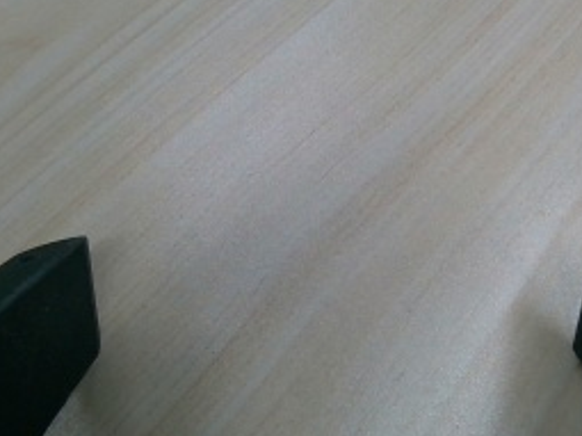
Who's closer to the camera, the point at 10,370 or the point at 259,131?
A: the point at 259,131
B: the point at 10,370

B: the point at 10,370

In three-dimensional space, how far apart are the point at 5,112 and the point at 10,370? A rough figure will do.

3 inches

Tell me the distance between the camera and the point at 487,192.
A: 4 inches
B: 2 inches
C: 1 inch
D: 8 inches

A: 4 inches

What's the depth to the point at 233,199?
A: 26 inches
B: 8 inches
C: 14 inches
D: 4 inches

D: 4 inches

For this image, determine the depth of the point at 5,112.
A: 10 inches
B: 5 inches
C: 2 inches

B: 5 inches

What's the z-distance of the point at 297,158 from the camera?
A: 8 inches
B: 5 inches

B: 5 inches

